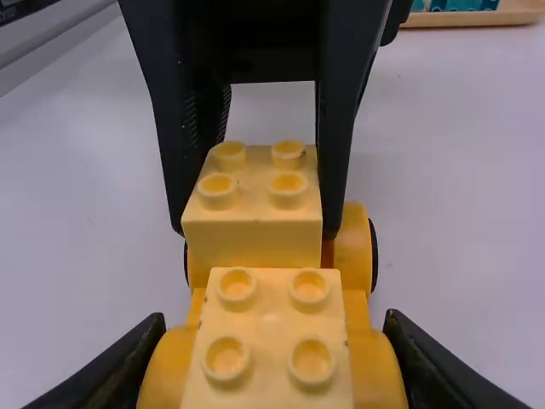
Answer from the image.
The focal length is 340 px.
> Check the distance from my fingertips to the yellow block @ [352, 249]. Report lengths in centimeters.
It's 3.2 cm.
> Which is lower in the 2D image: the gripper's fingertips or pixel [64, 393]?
Pixel [64, 393] is lower in the 2D image.
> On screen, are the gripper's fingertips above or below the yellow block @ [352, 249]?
In the picture, the gripper's fingertips are below the yellow block @ [352, 249].
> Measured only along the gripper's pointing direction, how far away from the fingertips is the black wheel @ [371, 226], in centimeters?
2.6 cm forward.
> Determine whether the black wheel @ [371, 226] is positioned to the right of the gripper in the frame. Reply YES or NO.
YES
